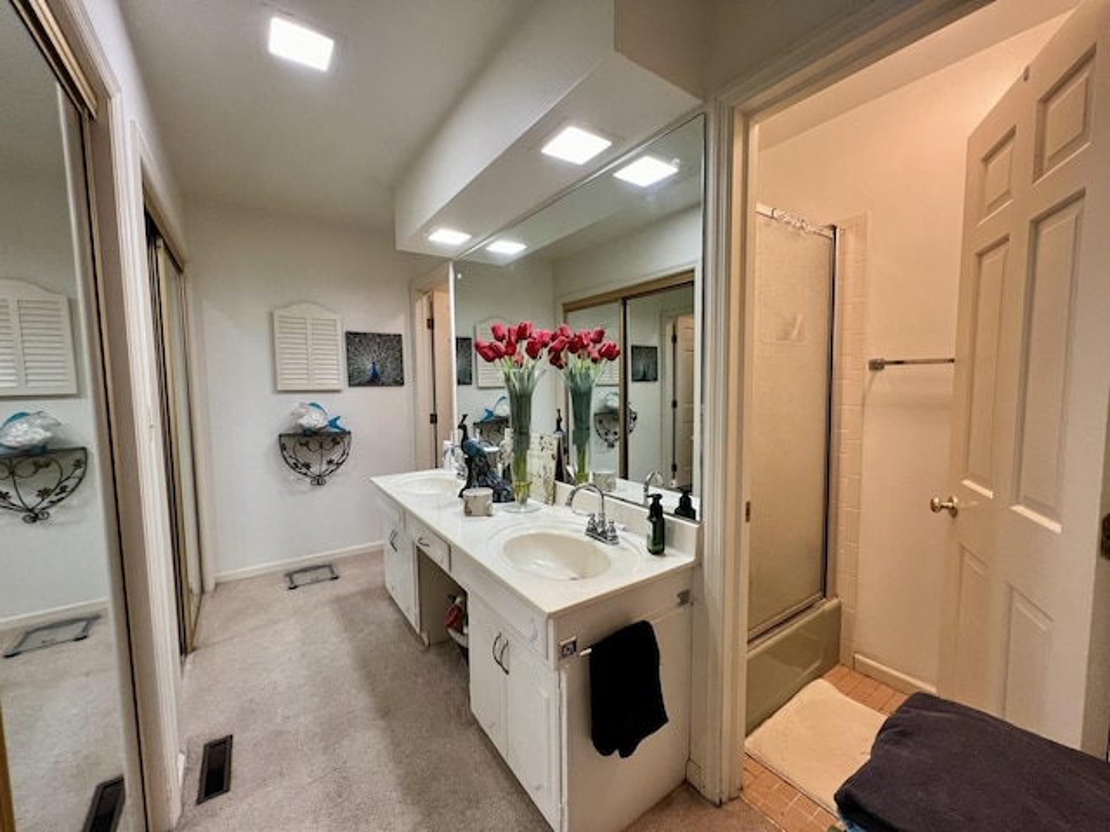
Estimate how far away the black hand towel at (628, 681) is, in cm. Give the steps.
Opposite edges: (618, 628), (632, 753)
Actual size ≈ 35.7 cm
Size in the image = √((632 − 618)² + (753 − 628)²) = 126 px
Focal length ≈ 450 px
Depth = focal length × actual size ÷ size in the image = 450 × 35.7 ÷ 126 = 127.5 cm
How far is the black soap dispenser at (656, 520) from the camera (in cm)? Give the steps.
Opposite edges: (656, 493), (656, 555)
Actual size ≈ 21.5 cm
Size in the image = 555 − 493 = 62 px
Depth = focal length × actual size ÷ size in the image = 450 × 21.5 ÷ 62 = 156.0 cm
